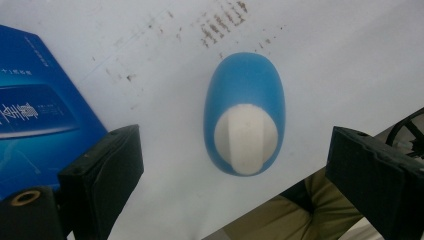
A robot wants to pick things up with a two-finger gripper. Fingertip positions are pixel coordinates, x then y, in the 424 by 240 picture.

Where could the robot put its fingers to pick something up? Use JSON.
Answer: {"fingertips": [[184, 104], [298, 118]]}

